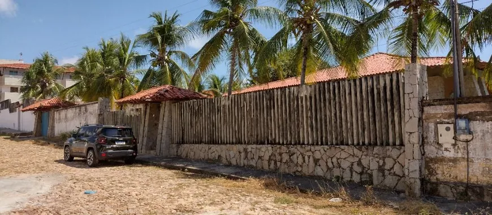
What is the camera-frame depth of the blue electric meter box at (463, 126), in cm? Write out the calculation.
Edge pixels: (462, 118), (462, 134)
True span parallel to the image plane ≈ 32.4 cm
Span in pixels = 134 - 118 = 16 px
Focal length ≈ 350 px
Depth = focal length · true span / span in pixels = 350 · 32.4 / 16 = 708.8 cm
